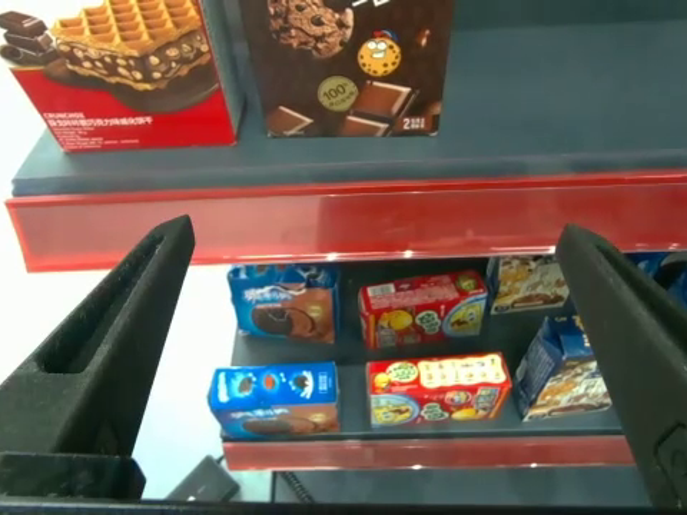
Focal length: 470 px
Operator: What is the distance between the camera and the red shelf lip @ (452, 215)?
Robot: 226 millimetres.
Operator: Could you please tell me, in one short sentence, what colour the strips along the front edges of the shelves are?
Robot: The strips along the shelf edges are red.
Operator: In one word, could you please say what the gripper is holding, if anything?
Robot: Nothing
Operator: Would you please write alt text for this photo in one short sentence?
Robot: An open gripper faces shelves stocked with small boxes of packaged snacks.
